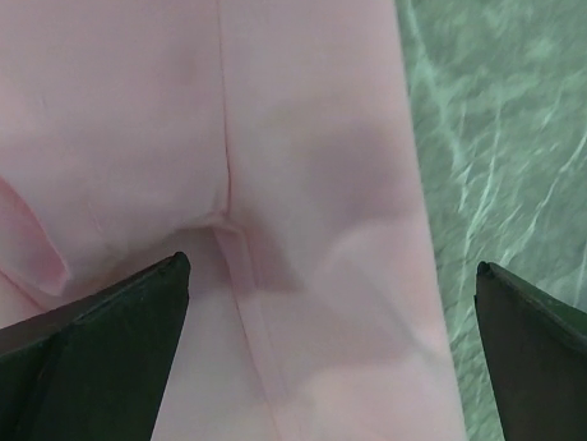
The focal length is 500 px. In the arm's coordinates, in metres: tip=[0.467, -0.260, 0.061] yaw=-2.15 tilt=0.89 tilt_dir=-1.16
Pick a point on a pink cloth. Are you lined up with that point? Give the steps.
Pink cloth: at (199, 132)
Going straight down, the gripper lands at: (278, 246)
Offset right in the image ≈ -0.028 m
Offset up in the image ≈ 0.040 m
Image right, in the arm's axes = (cos(yaw), sin(yaw)) = (cos(-2.15), sin(-2.15)) = (-0.547, -0.837)
Image up, in the arm's axes = (-sin(yaw), cos(yaw)) = (0.837, -0.547)
Move = offset right · image right + offset up · image up = -0.028 · (-0.547, -0.837) + 0.040 · (0.837, -0.547) = (0.049, 0.002) m
Goal = tip + move = (0.467, -0.260) + (0.049, 0.002) = (0.516, -0.258) m
Distance to move = √(0.049² + 0.002²) = 0.049 m
Lined up (within 0.02 m)? 0.049 ≥ 0.02, so no
